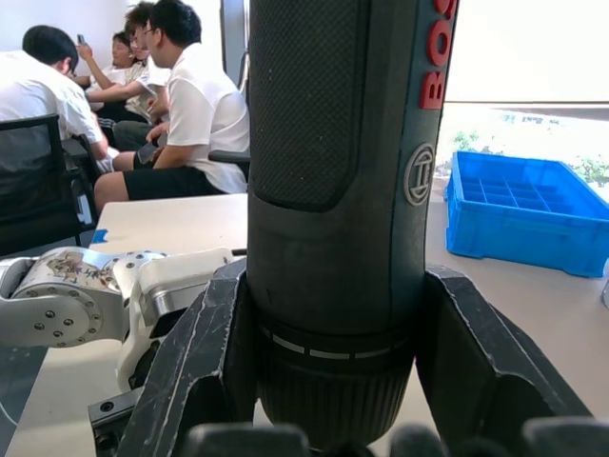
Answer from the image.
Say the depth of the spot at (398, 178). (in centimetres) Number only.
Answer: 6.2
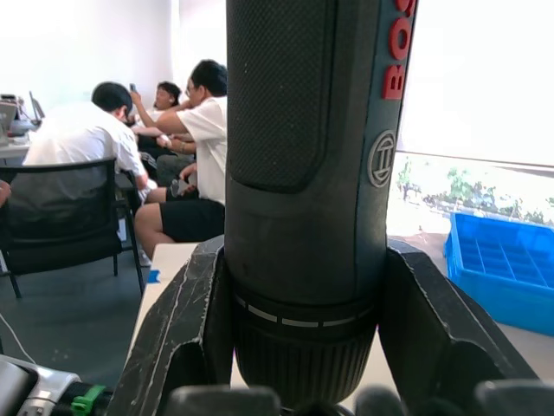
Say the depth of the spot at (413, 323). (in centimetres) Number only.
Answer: 6.8
